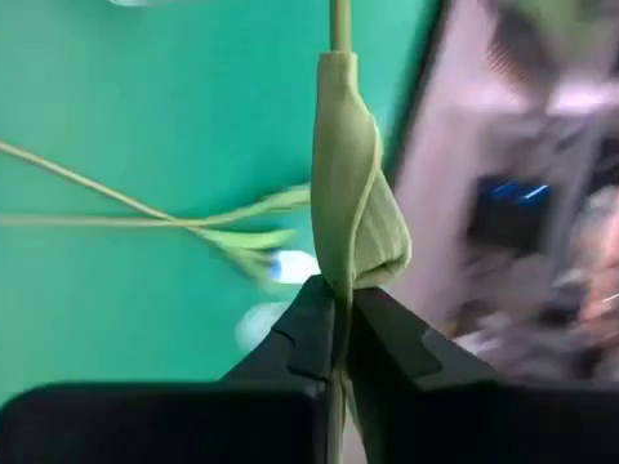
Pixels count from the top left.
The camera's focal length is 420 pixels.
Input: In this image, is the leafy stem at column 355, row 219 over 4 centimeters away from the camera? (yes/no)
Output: Yes
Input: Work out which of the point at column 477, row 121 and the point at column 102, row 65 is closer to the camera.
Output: That would be the point at column 102, row 65.
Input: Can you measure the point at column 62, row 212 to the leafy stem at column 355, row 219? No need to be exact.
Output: Best guess: 26 centimeters.
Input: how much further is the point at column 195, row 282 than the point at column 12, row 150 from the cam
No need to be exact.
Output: The point at column 195, row 282 is 13 centimeters farther back.
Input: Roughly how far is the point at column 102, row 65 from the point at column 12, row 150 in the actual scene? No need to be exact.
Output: My estimate is 8 centimeters.
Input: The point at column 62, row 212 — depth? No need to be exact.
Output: Maybe 28 centimeters.
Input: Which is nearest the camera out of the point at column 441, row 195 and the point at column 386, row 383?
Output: That's the point at column 386, row 383.
